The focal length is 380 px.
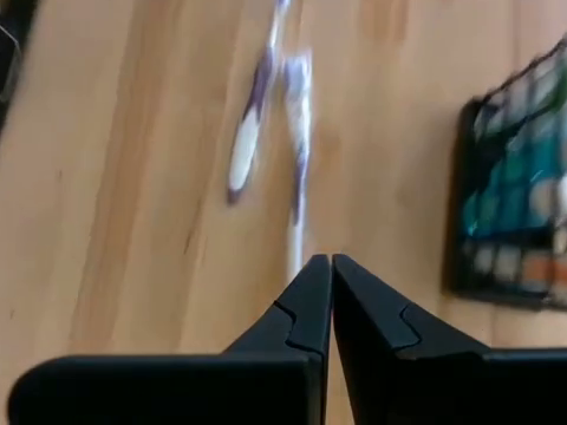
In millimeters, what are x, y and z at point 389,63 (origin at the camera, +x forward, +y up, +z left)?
(298, 117, -83)

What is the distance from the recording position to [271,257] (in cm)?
26.8

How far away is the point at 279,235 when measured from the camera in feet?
0.89

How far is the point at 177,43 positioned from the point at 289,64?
0.08m

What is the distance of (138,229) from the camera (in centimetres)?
26.1

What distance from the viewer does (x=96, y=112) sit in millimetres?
268

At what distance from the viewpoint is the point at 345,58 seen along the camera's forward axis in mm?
294

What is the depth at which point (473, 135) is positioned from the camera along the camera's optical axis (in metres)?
0.28

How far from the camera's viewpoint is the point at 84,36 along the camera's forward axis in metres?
0.27

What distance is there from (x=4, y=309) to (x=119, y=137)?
13.0 cm

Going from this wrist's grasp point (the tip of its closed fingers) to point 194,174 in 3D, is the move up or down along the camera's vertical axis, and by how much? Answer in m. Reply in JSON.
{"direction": "up", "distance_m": 0.044}

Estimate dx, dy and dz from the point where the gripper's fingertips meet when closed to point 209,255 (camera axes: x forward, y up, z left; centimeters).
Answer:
(15.5, -1.2, 6.5)

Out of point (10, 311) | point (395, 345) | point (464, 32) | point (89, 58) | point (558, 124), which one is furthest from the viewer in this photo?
point (464, 32)

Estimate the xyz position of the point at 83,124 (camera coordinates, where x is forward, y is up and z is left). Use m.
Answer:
(0.266, 0.060, 0.135)

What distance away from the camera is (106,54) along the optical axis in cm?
27.4

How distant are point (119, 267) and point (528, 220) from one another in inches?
9.93

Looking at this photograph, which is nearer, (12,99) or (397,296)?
(397,296)

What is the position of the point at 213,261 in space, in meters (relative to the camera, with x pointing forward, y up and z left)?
(0.264, -0.033, 0.047)

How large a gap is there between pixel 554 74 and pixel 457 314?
0.17 m

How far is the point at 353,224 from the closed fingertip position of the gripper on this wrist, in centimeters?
17.3

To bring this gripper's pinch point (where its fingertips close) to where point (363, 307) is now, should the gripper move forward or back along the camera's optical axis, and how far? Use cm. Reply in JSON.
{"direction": "back", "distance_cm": 3.4}

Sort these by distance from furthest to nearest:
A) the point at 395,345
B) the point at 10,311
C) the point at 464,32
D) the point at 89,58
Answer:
the point at 464,32 → the point at 89,58 → the point at 10,311 → the point at 395,345

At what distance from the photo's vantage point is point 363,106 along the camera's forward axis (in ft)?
0.95

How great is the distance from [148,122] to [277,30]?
11.8 cm

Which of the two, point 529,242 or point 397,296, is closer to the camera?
point 397,296

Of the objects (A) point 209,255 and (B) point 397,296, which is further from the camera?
(A) point 209,255

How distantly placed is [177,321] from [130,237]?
2.51 inches
